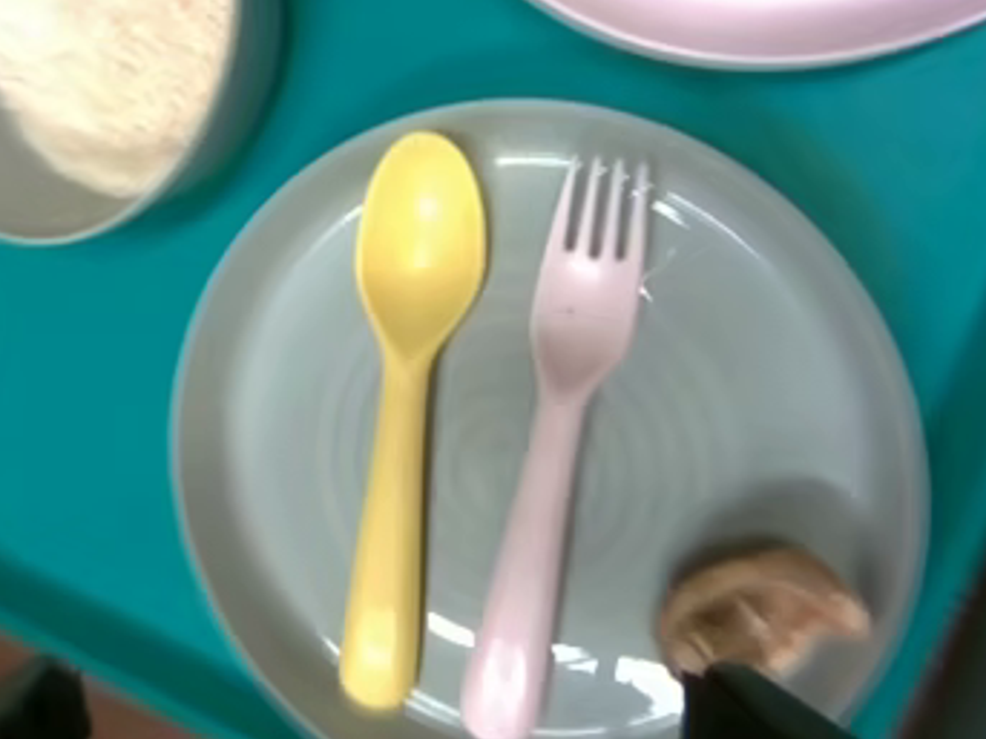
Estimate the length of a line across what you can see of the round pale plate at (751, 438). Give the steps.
True size ≈ 18.8 cm
Edge pixels: (237, 645), (848, 273)
Size in pixels = √((848 − 237)² + (645 − 273)²) = 715 px
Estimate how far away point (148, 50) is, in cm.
25.3
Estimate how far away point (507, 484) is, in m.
0.247
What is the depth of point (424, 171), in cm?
22.8
